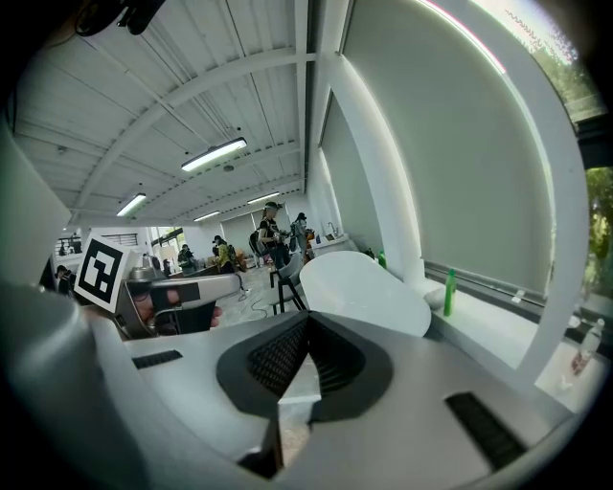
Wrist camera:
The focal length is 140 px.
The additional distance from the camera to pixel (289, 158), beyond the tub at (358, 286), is 185.4 centimeters.
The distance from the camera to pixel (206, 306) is 15.2 centimeters.
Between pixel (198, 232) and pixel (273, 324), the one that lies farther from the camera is pixel (198, 232).
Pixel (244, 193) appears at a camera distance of 420.6 centimeters.
